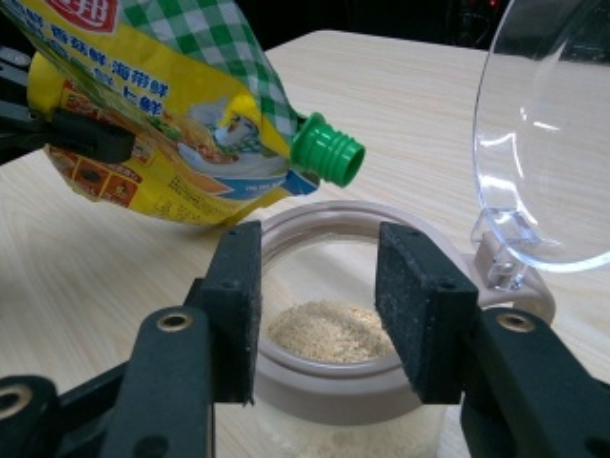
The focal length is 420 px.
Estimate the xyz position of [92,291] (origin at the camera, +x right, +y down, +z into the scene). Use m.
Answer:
(-0.140, 0.041, 0.266)

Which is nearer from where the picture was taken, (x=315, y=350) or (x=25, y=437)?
(x=25, y=437)

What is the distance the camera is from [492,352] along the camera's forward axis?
0.211 ft

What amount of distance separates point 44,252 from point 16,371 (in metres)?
0.11

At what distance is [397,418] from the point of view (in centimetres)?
11.7

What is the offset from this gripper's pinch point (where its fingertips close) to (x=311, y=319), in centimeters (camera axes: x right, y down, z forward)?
(-0.1, 3.0, 5.6)

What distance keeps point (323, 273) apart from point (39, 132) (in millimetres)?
156

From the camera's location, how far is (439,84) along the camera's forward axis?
18.17 inches

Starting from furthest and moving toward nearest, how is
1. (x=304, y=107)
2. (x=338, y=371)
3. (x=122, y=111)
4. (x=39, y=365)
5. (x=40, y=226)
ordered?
(x=304, y=107) > (x=40, y=226) > (x=39, y=365) > (x=122, y=111) > (x=338, y=371)

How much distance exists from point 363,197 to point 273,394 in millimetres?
223

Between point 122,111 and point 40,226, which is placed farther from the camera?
point 40,226

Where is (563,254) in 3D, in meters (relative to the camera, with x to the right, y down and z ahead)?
(0.061, 0.006, 0.100)

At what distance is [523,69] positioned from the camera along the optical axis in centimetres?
12.6

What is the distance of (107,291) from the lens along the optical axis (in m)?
0.27

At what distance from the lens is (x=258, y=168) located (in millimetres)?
184

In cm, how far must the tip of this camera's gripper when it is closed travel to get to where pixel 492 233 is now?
5.3

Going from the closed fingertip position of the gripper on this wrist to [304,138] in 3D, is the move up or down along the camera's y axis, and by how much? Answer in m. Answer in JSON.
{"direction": "up", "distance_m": 0.045}

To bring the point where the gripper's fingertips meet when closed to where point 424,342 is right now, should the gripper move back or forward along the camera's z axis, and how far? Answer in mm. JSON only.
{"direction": "back", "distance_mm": 37}

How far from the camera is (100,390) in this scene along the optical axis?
6.4cm

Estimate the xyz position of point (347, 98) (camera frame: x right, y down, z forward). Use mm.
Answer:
(46, -143, 456)

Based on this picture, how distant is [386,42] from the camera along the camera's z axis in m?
0.59

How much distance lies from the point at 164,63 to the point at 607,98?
0.14 metres

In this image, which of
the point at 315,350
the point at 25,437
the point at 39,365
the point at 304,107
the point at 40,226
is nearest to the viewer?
the point at 25,437

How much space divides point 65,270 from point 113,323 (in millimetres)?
74

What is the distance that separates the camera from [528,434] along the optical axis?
0.168 ft

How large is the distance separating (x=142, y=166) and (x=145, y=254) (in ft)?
0.26
